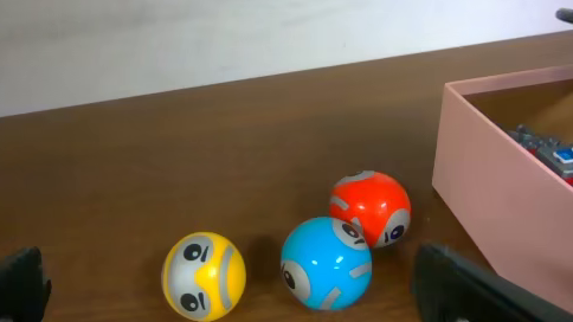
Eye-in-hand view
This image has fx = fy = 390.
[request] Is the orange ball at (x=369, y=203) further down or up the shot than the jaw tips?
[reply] up
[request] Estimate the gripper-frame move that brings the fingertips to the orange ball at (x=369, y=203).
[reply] right: 97 mm; down: 95 mm; forward: 151 mm
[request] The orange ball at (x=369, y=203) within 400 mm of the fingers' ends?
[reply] yes
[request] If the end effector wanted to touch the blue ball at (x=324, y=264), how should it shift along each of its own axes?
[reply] right: 56 mm; down: 104 mm; forward: 102 mm
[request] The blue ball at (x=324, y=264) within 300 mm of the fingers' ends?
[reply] yes
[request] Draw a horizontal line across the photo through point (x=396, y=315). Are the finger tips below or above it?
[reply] above
